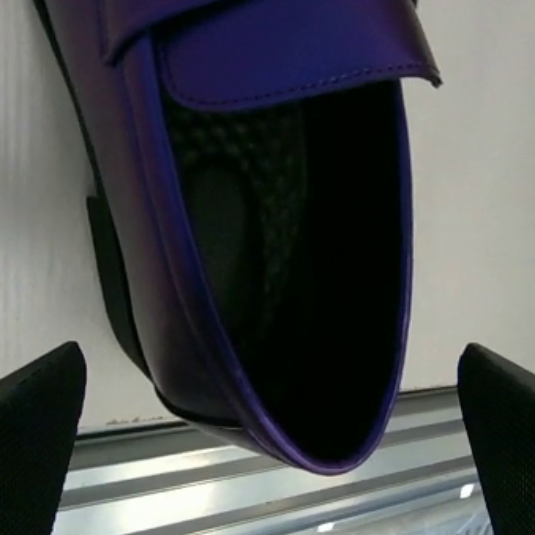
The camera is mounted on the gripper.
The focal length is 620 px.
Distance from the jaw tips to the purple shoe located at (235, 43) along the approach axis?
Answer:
6.0 cm
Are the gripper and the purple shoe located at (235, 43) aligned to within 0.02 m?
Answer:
nope
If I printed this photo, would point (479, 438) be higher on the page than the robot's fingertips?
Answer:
nope
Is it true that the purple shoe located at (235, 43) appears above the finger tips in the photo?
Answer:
yep
